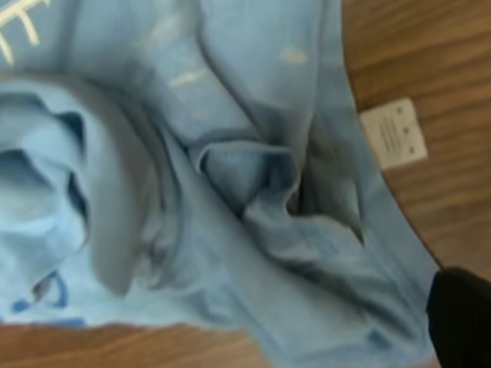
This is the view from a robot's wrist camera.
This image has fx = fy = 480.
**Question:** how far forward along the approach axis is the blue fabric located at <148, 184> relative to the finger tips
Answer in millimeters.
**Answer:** 69

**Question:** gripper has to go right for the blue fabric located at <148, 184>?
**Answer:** no

